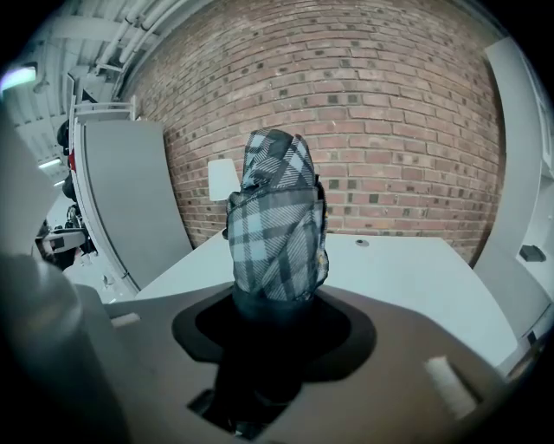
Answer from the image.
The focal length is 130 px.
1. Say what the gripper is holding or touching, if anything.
The gripper appears to be holding a folded plaid fabric item in grey, black and pale blue.
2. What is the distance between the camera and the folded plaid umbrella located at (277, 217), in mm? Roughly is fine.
69 millimetres.
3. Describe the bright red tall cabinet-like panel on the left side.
The tall cabinet-like panel on the left is grey, not bright red.
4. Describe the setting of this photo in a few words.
Indoors, at a white tabletop by a brick wall
